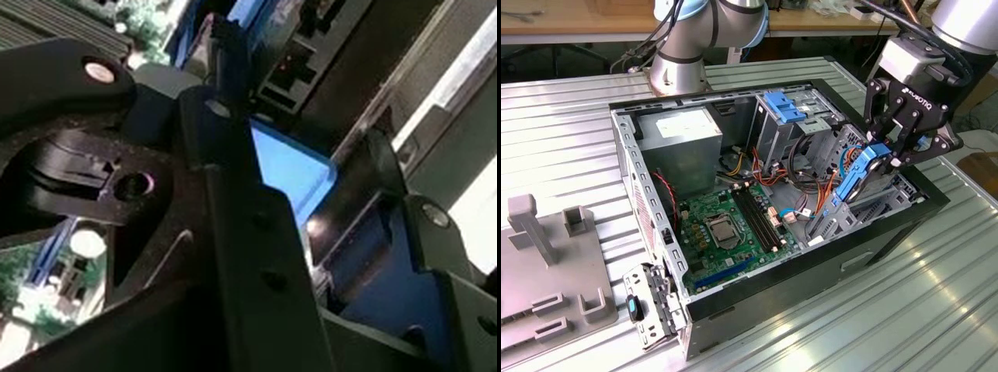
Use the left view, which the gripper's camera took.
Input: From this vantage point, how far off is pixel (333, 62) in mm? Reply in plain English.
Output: Pixel (333, 62) lies at roughly 144 millimetres from the camera.
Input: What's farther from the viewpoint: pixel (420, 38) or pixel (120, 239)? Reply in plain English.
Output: Of pixel (420, 38) and pixel (120, 239), the one farther from the camera is pixel (420, 38).
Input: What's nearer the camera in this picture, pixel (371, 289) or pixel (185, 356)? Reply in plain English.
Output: Looking at pixel (371, 289) and pixel (185, 356), what sits nearer the lens is pixel (185, 356).
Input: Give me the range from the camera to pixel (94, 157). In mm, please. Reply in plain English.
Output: The distance from the camera to pixel (94, 157) is 108 millimetres.
